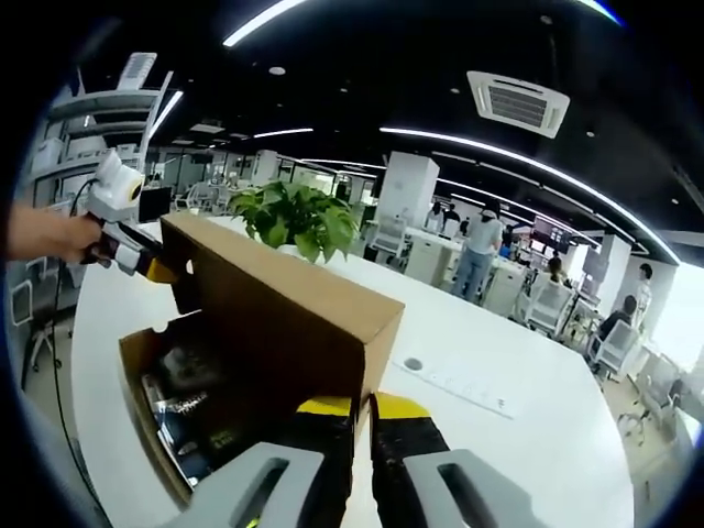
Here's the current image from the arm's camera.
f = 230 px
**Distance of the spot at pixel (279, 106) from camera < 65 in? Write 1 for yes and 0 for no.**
0

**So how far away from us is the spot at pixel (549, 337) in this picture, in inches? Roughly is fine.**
The camera is 81 in from the spot at pixel (549, 337).

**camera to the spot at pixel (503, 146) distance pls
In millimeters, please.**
Roughly 2854 mm from the viewpoint.

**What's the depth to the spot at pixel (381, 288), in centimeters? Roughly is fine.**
The spot at pixel (381, 288) sits about 83 cm away.

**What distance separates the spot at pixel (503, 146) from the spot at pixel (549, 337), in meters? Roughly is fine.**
Around 3.02 m, point to point.

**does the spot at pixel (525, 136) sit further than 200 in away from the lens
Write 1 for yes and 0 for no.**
0

